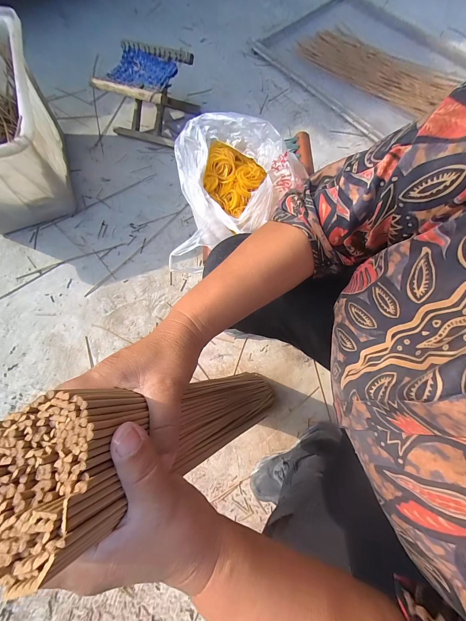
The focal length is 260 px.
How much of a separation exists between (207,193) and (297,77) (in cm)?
92.4

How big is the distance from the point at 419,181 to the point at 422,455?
183 mm

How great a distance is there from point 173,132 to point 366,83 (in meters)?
0.77

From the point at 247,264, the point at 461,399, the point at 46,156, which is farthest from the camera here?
the point at 46,156

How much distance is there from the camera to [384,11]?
120.2 centimetres

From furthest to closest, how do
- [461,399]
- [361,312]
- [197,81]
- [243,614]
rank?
1. [197,81]
2. [361,312]
3. [243,614]
4. [461,399]

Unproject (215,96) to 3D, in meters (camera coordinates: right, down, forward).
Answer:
(-0.070, -0.877, 1.038)

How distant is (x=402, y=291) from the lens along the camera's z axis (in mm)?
181

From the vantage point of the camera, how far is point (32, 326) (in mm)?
815

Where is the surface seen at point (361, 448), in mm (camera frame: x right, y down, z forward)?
(110, 118, 221)

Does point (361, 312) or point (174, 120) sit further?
point (174, 120)

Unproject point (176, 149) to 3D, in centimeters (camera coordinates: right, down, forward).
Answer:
(-10.9, -31.3, 49.6)

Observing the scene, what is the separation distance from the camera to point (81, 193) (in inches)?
37.10

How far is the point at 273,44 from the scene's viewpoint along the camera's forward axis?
3.612 feet

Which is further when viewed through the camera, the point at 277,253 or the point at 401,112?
the point at 401,112

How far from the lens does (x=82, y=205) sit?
0.93m

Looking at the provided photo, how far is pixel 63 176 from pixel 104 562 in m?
1.04

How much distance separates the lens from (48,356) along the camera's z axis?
0.80 m

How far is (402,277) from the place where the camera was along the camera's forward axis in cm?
18.2

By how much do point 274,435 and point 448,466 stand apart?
595 mm

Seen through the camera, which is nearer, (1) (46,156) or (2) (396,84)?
(1) (46,156)

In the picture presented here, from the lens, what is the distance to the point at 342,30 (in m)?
1.12

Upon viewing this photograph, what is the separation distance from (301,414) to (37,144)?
3.398 feet
